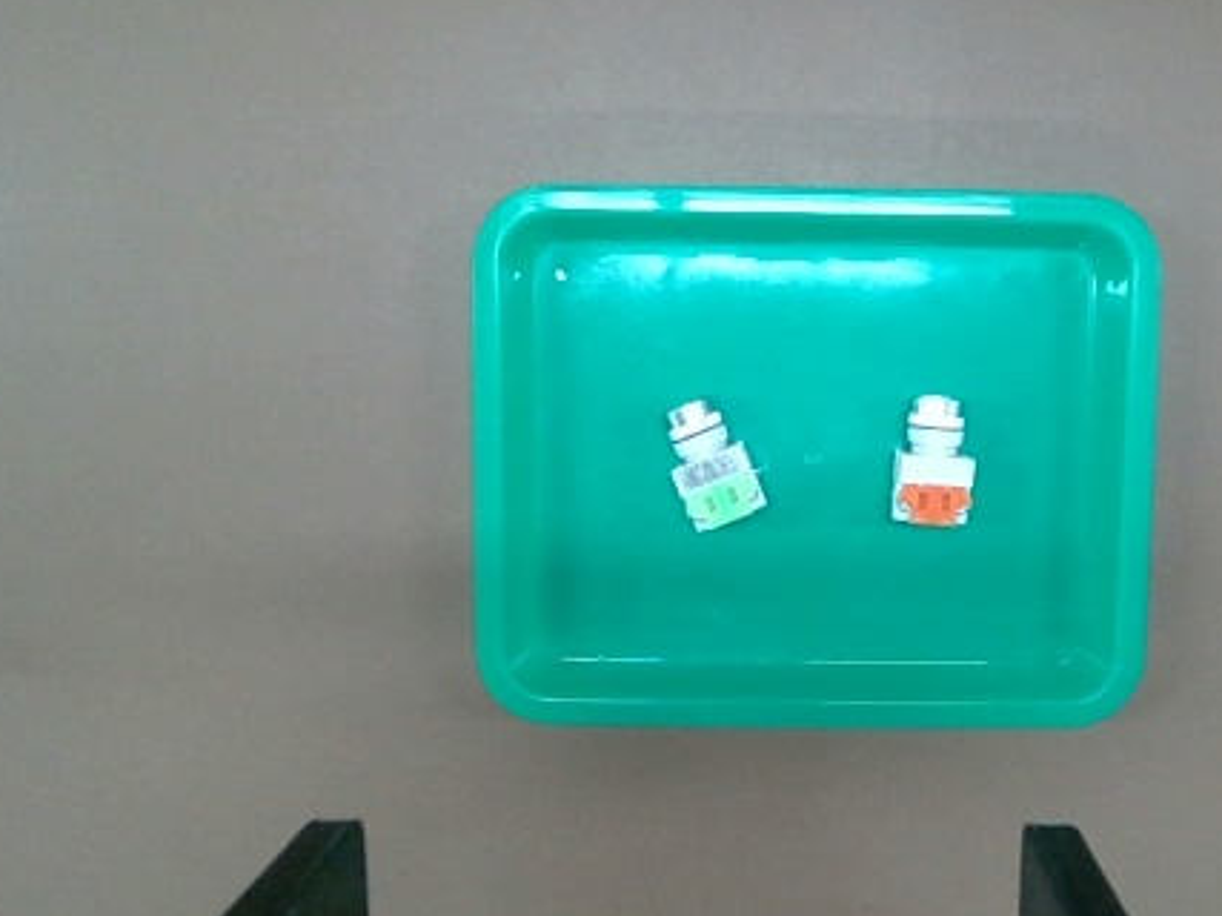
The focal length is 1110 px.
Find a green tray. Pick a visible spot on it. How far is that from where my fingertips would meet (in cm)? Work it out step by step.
Where the fingertips would meet: at (697, 850), depth ≈ 16.4 cm
Green tray: at (805, 310), depth ≈ 56.0 cm
Forward = object depth - fingertip depth = 56.0 - 16.4 = 39.6 cm
Right of the fingertips ≈ 3.0 cm
Down from the fingertips ≈ -12.3 cm
Straight-line distance = √(forward² + right² + down²) = √(39.6² + 3.0² + (-12.3)²) = 41.6 cm
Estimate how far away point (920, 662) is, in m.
0.573
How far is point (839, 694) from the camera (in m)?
0.549
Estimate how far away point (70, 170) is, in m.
0.547
